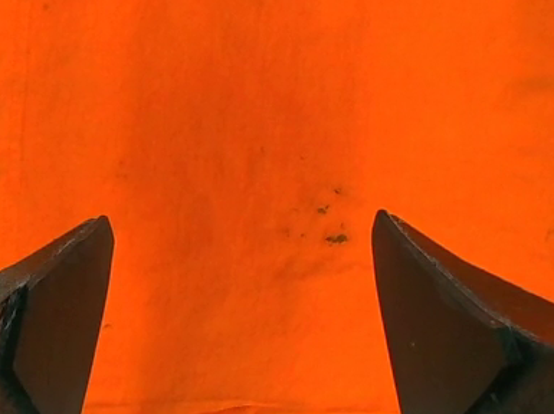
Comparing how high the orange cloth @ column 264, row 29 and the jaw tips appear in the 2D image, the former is higher.
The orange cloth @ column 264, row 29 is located 0.206 m from the end effector's fingertips.
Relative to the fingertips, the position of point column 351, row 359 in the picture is lower.
